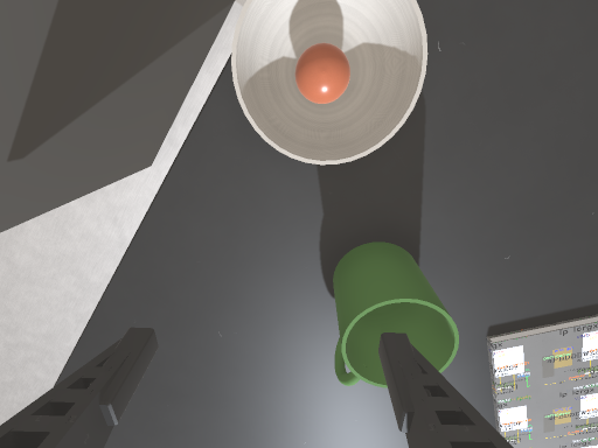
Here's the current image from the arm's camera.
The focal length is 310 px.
[request] Guess how far pixel <220, 55> is from the lens.
[reply] ~1.043 meters.
[request] How much distance separates the camera from the ball located at <322, 72>?
[reply] ~0.208 meters.
[request] Pixel <8, 217> is less than 1 meter from camera, true? Answer yes or no.
[reply] Yes.
[request] Find the depth of pixel <194, 64>.
[reply] ~0.992 meters.
[request] Which has the larger distance to the camera, the book located at <547, 384> or the mug located at <374, 287>?
[reply] The book.
